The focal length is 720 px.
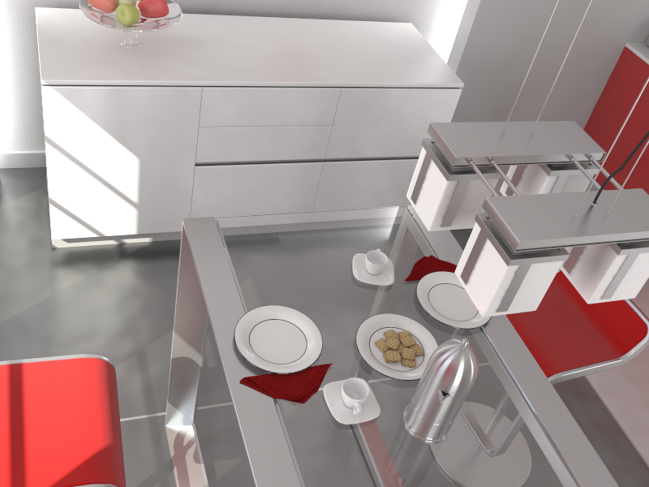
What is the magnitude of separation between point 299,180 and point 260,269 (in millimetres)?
1473

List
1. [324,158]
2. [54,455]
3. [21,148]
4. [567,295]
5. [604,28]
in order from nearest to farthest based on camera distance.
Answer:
[54,455] → [567,295] → [324,158] → [21,148] → [604,28]

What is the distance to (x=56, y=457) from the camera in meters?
1.69

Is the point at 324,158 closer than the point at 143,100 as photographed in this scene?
No

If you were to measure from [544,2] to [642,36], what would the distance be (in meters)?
0.76

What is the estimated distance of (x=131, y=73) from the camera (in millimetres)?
2783

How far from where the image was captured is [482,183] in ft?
3.92

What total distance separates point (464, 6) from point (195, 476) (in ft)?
8.93

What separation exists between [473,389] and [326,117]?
1.71 metres

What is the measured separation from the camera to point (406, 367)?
69.3 inches

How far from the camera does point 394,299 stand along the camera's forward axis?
1.94 m

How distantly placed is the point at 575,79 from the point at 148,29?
2532mm

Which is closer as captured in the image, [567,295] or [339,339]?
[339,339]

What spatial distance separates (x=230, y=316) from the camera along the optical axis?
1.78m

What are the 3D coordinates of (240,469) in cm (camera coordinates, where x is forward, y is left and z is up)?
(259, 30, -81)

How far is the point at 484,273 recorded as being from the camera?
108 centimetres

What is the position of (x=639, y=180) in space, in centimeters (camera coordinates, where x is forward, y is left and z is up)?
(405, -177, 35)

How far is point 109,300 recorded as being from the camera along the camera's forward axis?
3.06 metres

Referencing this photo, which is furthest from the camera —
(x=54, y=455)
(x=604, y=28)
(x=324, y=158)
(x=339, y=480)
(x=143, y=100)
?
(x=604, y=28)

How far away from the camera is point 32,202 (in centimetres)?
342

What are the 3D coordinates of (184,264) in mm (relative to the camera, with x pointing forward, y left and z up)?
(2117, 413, -61)

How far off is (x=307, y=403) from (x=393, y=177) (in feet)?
6.77

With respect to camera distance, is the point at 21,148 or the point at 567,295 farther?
the point at 21,148
